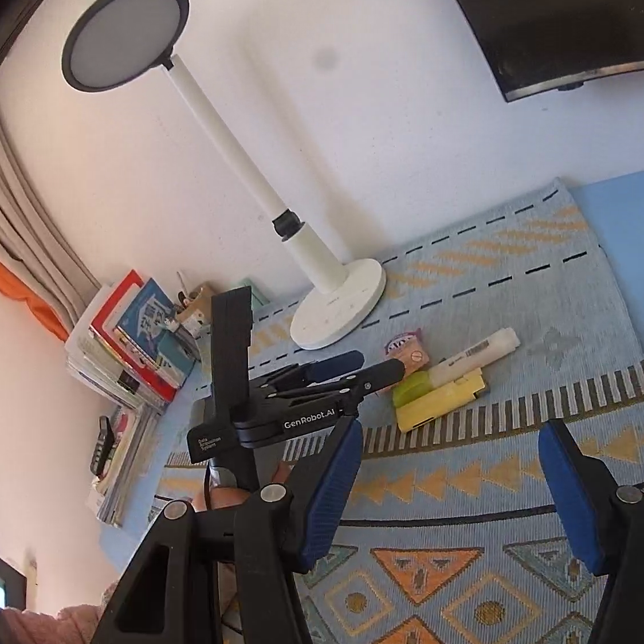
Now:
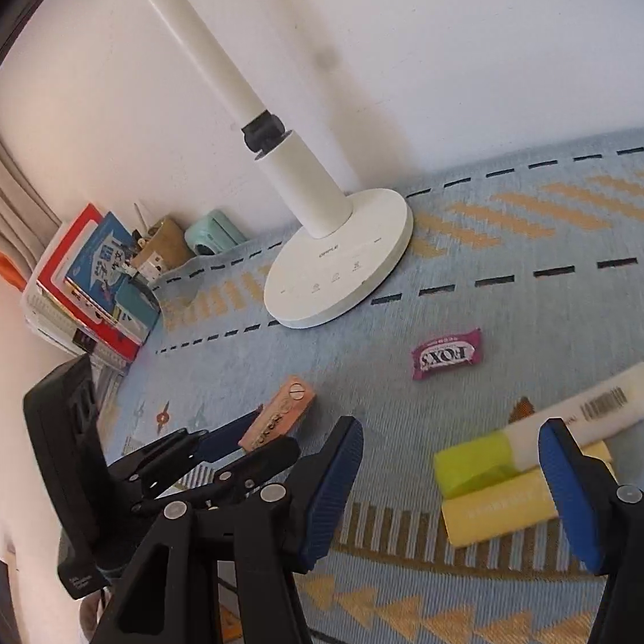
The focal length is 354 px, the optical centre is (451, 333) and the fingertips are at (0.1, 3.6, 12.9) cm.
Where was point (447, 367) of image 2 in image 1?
[401, 348]
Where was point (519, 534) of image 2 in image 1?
[438, 419]
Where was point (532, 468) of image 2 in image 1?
[441, 385]
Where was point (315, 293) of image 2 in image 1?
[326, 325]
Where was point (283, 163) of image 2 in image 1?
[300, 244]
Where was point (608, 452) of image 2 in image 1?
[480, 370]
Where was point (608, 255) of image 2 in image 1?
[496, 278]
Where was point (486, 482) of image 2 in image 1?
[418, 395]
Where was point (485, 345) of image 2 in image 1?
[423, 335]
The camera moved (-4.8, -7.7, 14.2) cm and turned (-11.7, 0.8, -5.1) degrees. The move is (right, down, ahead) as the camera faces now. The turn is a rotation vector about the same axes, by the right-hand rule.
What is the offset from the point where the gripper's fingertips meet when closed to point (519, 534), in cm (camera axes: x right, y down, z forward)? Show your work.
In image 1: (438, 419)
Lens distortion: too large to triangulate
Depth by eye ≈ 13.9 cm
Right of the camera ≈ 3.0 cm
Down from the camera ≈ 9.0 cm
Offset = (right, down, depth) - fingertips = (3.0, 9.0, 13.9) - (0.1, 3.6, 12.9) = (2.9, 5.4, 1.0) cm
Between the fingers? no
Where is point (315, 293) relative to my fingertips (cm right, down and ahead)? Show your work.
In image 1: (326, 325)
Lens distortion: small
With the camera's turn undone = (326, 325) rotated by (11.7, -0.8, 5.1) degrees = (321, 239)
Shift in y = 239 - 293 = -54 px
Pixels from centre = 239 - 333 = -94 px
Depth = (focal length × move down - pixels from centre × move ahead) / shift = (354 × (-7.7) - (-94) × 14.2) / (-54) = (-2725.8 - (-1334.8)) / (-54) = -1391 / (-54) = 25.8 cm
Right of the camera ≈ -10.5 cm
Down from the camera ≈ -3.2 cm
Offset = (right, down, depth) - fingertips = (-10.5, -3.2, 25.8) - (0.1, 3.6, 12.9) = (-10.6, -6.8, 12.9) cm
Between the fingers? no
